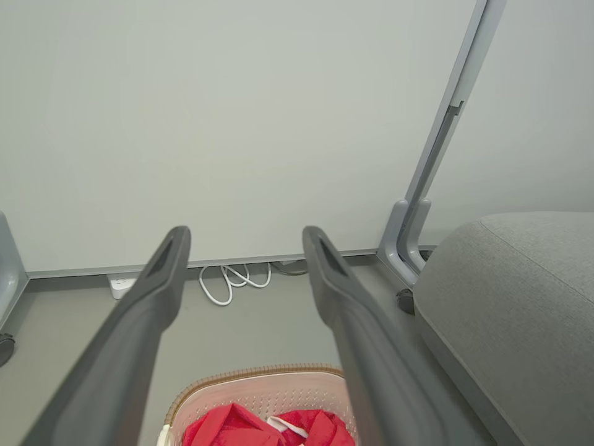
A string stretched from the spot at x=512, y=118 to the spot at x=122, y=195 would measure 0.956 metres.
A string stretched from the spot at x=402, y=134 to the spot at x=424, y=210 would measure 0.255 metres.
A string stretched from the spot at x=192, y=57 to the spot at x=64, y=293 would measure 0.615 metres.
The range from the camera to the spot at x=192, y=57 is 0.499 metres.
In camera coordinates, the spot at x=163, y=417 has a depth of 0.496 metres.
